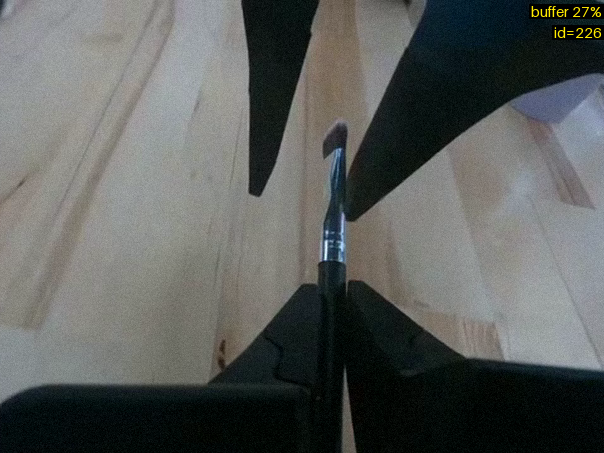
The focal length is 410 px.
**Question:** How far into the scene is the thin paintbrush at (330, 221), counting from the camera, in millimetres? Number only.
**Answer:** 122

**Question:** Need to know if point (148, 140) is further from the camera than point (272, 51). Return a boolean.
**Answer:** true

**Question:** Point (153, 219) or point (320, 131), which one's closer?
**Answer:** point (153, 219)

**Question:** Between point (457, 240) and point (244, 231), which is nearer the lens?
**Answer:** point (244, 231)

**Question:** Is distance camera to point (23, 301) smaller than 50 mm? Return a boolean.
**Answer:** false

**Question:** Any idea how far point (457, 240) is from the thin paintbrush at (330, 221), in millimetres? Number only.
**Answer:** 86

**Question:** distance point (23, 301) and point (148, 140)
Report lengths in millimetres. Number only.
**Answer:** 79

